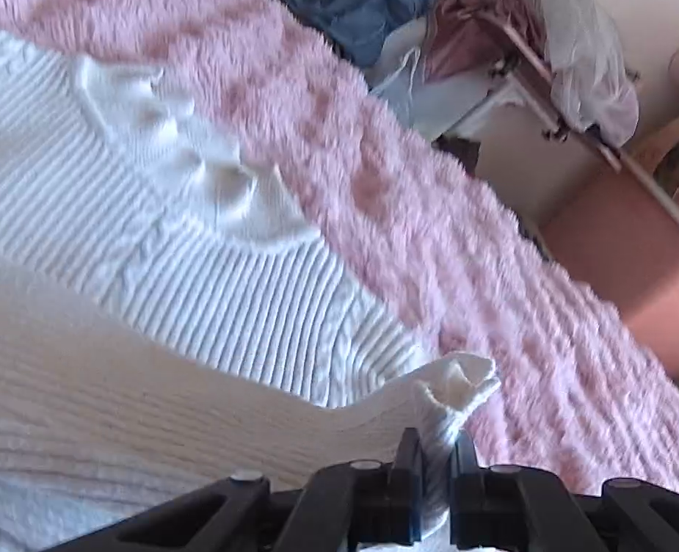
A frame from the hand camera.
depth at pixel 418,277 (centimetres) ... 37.3
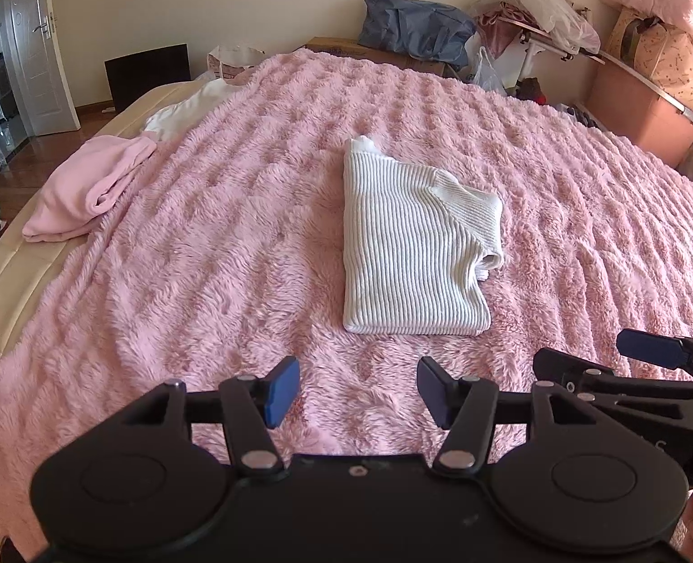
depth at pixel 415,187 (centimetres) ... 45.3
